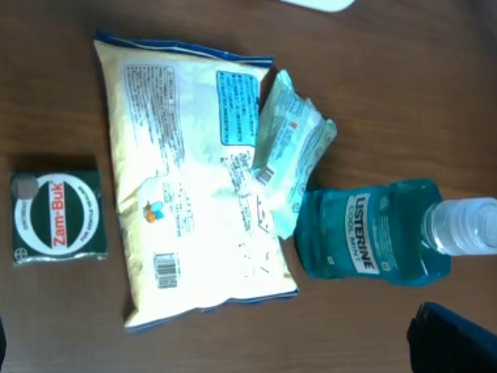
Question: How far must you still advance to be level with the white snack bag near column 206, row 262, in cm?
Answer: 17.5 centimeters

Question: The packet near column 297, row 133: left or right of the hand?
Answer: right

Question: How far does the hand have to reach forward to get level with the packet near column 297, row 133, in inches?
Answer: 10.6 inches

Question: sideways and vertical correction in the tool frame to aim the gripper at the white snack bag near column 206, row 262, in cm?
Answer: 0.3 centimeters to the right, 11.5 centimeters down

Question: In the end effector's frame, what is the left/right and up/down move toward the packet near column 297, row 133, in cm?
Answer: 7.9 centimeters to the right, 5.2 centimeters down

